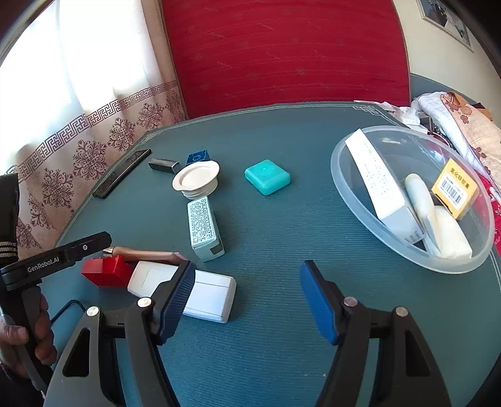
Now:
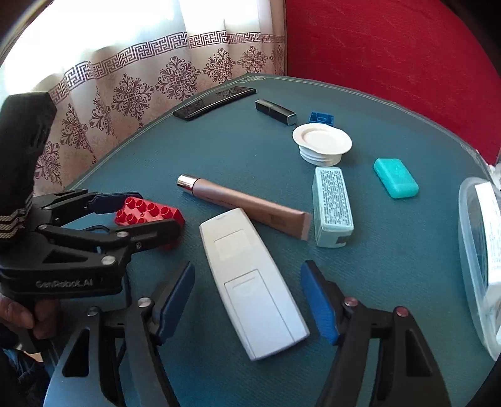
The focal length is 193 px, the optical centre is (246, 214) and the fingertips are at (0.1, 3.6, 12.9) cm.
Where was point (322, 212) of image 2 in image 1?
[191, 236]
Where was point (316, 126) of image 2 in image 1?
[189, 167]
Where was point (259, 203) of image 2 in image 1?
[148, 254]
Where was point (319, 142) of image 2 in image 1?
[191, 180]
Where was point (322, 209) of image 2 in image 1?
[191, 234]
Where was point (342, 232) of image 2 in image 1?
[209, 244]
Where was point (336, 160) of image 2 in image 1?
[211, 188]
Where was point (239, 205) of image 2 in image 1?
[140, 259]
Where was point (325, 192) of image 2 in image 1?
[193, 220]
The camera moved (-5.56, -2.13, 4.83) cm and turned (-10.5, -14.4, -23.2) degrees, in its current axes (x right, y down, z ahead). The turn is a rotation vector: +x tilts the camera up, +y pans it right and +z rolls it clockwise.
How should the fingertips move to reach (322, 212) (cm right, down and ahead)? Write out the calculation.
Same point in image 1: (191, 236)
Lens distortion: too large to triangulate
Depth by eye ≈ 12.4 cm
Right of the camera ≈ 5.1 cm
Down from the camera ≈ -0.1 cm
Offset = (right, down, depth) - fingertips = (5.1, -0.1, 12.4) - (0.1, 3.6, 12.9) = (5.0, -3.7, -0.5) cm
Between the fingers? no
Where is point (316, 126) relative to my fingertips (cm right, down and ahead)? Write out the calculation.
Same point in image 1: (189, 167)
Lens distortion: too large to triangulate
Depth by eye ≈ 19.6 cm
Right of the camera ≈ 8.0 cm
Down from the camera ≈ -10.2 cm
Offset = (right, down, depth) - fingertips = (8.0, -10.2, 19.6) - (0.1, 3.6, 12.9) = (7.9, -13.8, 6.7) cm
Between the fingers? no
